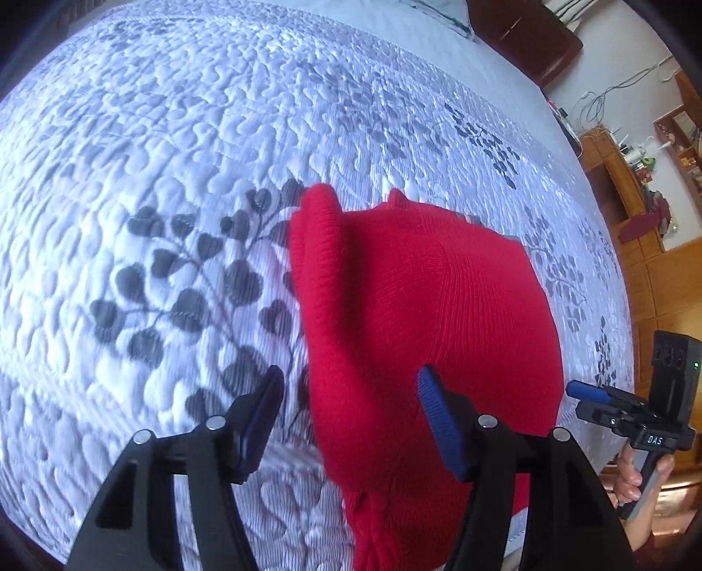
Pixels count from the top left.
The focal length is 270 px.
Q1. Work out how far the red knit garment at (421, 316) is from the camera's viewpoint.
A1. 13.9 centimeters

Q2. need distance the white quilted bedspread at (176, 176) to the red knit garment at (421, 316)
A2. 17.6 centimeters

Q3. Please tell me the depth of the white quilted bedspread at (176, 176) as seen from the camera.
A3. 13.7 centimeters

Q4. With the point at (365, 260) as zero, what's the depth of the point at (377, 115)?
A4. 11.4 centimeters

